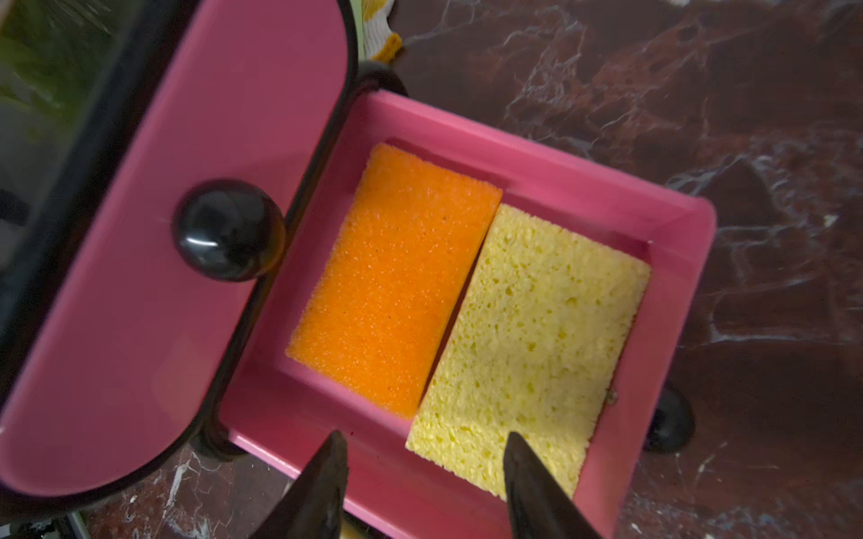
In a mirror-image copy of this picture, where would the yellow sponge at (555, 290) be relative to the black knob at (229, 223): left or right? Left.
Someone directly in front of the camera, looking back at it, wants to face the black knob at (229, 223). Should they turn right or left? Right.
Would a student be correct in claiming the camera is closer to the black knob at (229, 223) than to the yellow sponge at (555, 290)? Yes.
